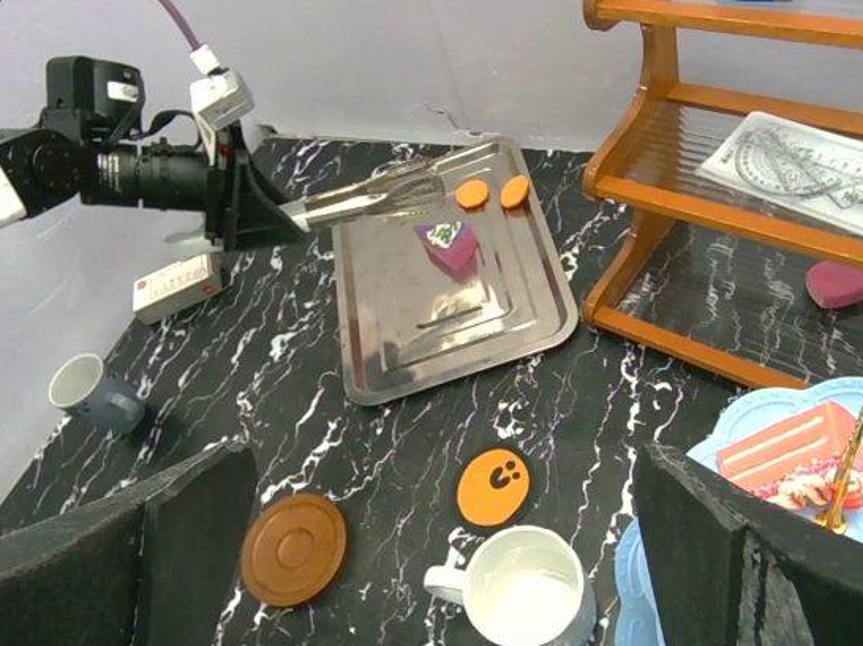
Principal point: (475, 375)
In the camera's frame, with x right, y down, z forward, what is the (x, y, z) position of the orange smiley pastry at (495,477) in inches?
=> (0.7, 3.7, 25.0)
